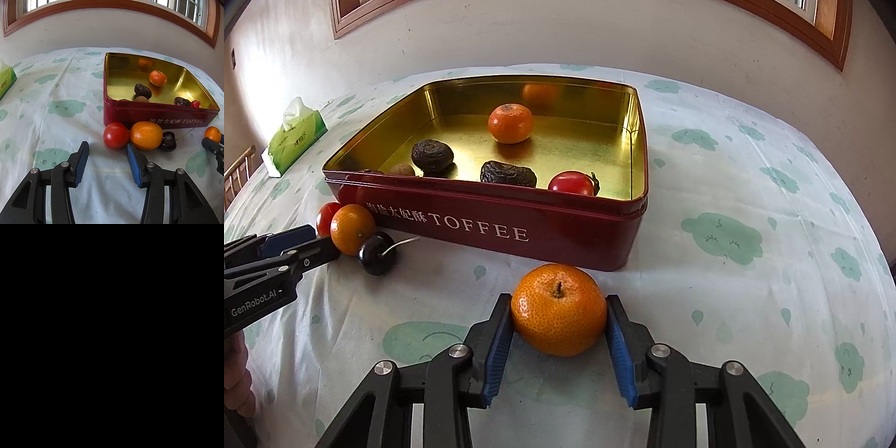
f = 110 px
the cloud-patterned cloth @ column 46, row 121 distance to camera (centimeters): 14.2
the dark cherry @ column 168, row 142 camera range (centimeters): 11.6
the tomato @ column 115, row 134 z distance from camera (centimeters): 11.5
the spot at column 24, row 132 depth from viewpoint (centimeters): 12.3
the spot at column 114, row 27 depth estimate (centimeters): 43.3
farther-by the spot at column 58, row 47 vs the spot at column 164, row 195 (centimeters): 39.1
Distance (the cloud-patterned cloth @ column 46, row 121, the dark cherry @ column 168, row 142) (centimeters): 17.8
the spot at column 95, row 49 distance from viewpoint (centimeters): 38.4
